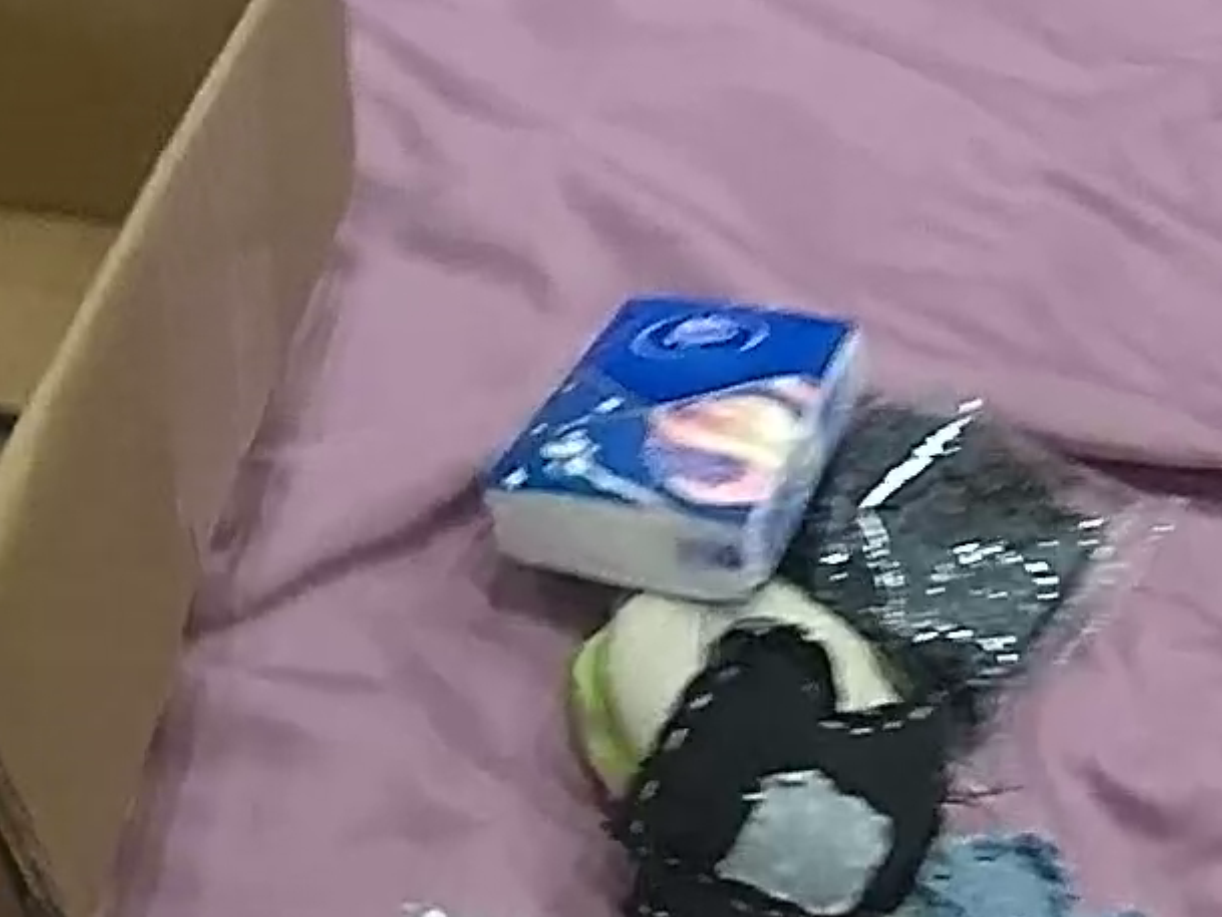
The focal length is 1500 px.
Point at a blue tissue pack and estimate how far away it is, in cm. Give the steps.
Location: (677, 460)
Edges: (526, 425), (826, 469)
Span in pixels = √((826 - 526)² + (469 - 425)²) = 303 px
Physical span ≈ 5.6 cm
Depth = focal length · physical span / span in pixels = 1500 · 5.6 / 303 = 27.7 cm
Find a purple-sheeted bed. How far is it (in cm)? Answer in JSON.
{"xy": [958, 129], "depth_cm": 41.2}
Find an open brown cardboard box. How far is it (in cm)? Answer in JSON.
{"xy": [113, 538], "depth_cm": 19.6}
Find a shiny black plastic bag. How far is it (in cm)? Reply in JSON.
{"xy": [958, 530], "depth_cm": 28.4}
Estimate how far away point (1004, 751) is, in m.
0.29
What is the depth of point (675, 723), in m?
0.24
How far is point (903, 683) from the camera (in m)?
0.28
